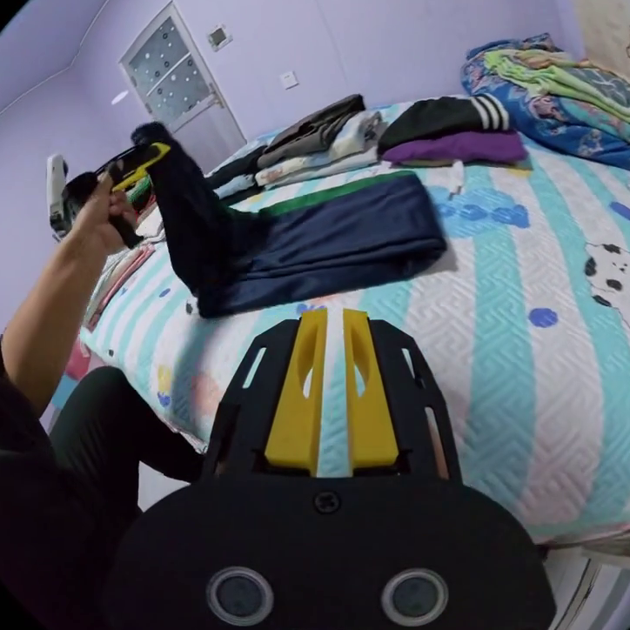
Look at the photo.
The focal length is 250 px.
> Compute the depth of point 239,181 in camera coordinates.
[A] 26.1 inches
[B] 12.5 inches
[C] 6.0 inches
[D] 2.9 inches
A
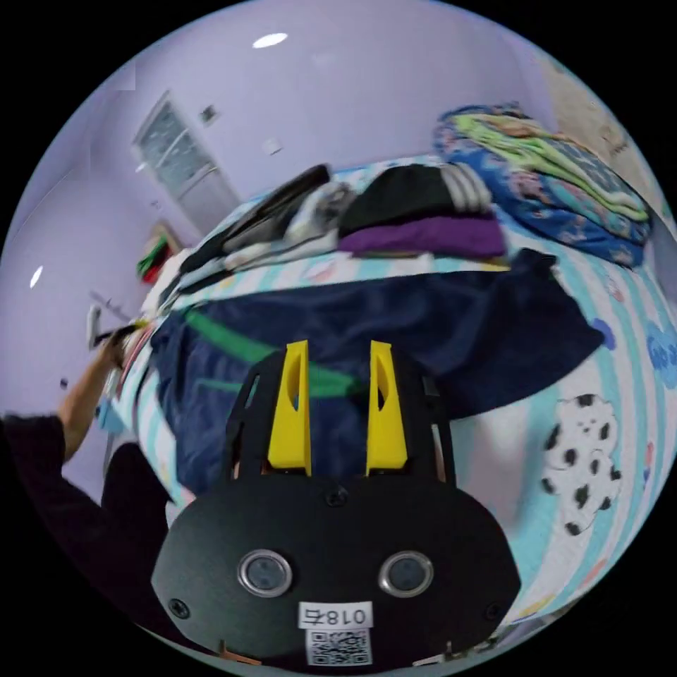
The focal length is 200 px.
> Compute the depth of point 278,255 in camera coordinates.
[A] 11.6 inches
[B] 7.5 inches
[C] 18.1 inches
[D] 28.1 inches
C
